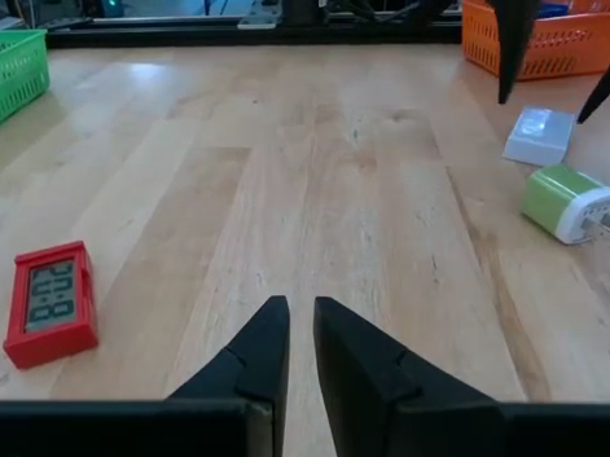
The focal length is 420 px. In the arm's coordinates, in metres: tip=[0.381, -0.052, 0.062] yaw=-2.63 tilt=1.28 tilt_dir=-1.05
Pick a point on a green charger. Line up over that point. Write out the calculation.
Green charger: pixel (570, 205)
Where the gripper would land: (293, 439)
Error right in the picture ≈ 0.142 m
Error up in the picture ≈ 0.099 m
Picture right, in the arm's axes = (cos(yaw), sin(yaw)) = (cos(-2.63), sin(-2.63)) = (-0.872, -0.490)
Picture up, in the arm's axes = (-sin(yaw), cos(yaw)) = (0.490, -0.872)
Move = error right × picture right + error up × picture up = 0.142 × (-0.872, -0.490) + 0.099 × (0.490, -0.872) = (-0.075, -0.156) m
Goal = tip + move = (0.381, -0.052) + (-0.075, -0.156) = (0.306, -0.208) m
Length of the move = √((-0.075)² + (-0.156)²) = 0.173 m
Lined up to begin with (within 0.02 m)? 0.173 ≥ 0.02, so no
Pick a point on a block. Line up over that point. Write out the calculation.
Block: pixel (538, 133)
Where the gripper would land: (293, 439)
Error right in the picture ≈ 0.175 m
Error up in the picture ≈ 0.192 m
Picture right, in the arm's axes = (cos(yaw), sin(yaw)) = (cos(-2.63), sin(-2.63)) = (-0.872, -0.490)
Picture up, in the arm's axes = (-sin(yaw), cos(yaw)) = (0.490, -0.872)
Move = error right × picture right + error up × picture up = 0.175 × (-0.872, -0.490) + 0.192 × (0.490, -0.872) = (-0.059, -0.253) m
Goal = tip + move = (0.381, -0.052) + (-0.059, -0.253) = (0.322, -0.305) m
Length of the move = √((-0.059)² + (-0.253)²) = 0.260 m
Lined up to begin with (within 0.02 m)? 0.260 ≥ 0.02, so no
